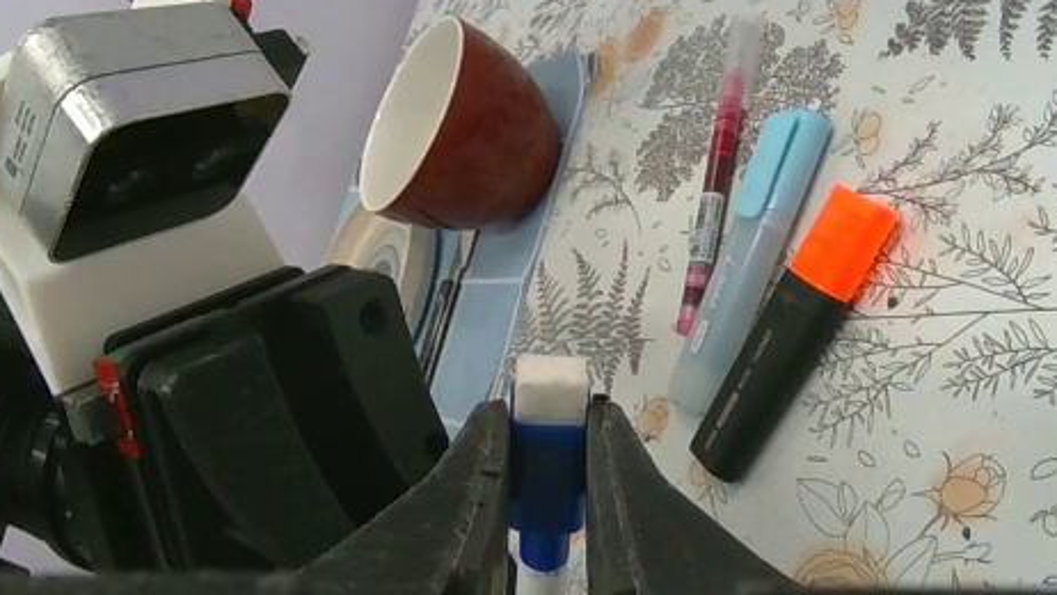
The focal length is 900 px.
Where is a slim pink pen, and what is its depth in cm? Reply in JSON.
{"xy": [712, 200], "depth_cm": 36.0}
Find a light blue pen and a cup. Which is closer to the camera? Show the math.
Light blue pen: at (756, 268), depth ≈ 32.2 cm
Cup: at (467, 129), depth ≈ 44.2 cm
Depths: 32.2 < 44.2
Answer: light blue pen
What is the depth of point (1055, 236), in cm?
24.2
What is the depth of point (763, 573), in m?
0.083
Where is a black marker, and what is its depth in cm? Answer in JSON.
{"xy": [760, 387], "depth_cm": 29.7}
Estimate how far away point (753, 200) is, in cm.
32.4
